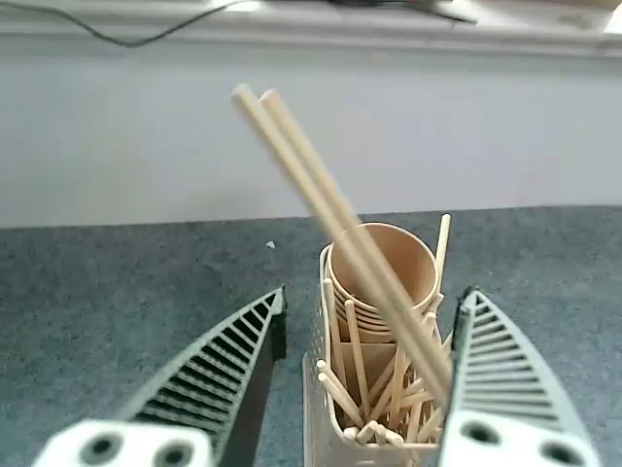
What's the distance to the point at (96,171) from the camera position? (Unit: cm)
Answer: 49.1 cm
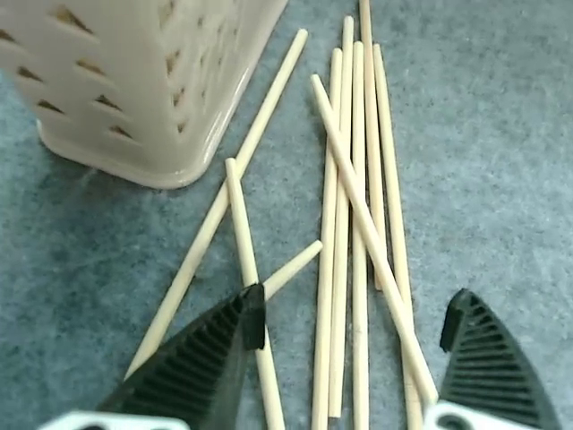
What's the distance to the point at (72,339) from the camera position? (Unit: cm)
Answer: 15.3 cm
